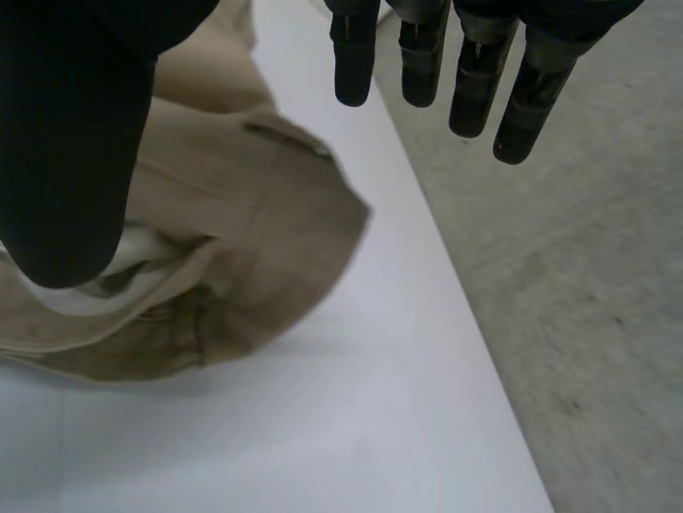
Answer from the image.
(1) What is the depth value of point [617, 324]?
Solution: 51.4 cm
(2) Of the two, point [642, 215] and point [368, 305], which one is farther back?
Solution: point [642, 215]
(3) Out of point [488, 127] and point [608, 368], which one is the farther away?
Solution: point [488, 127]
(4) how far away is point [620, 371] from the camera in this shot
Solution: 50.2 cm
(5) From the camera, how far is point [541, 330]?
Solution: 56.8 cm
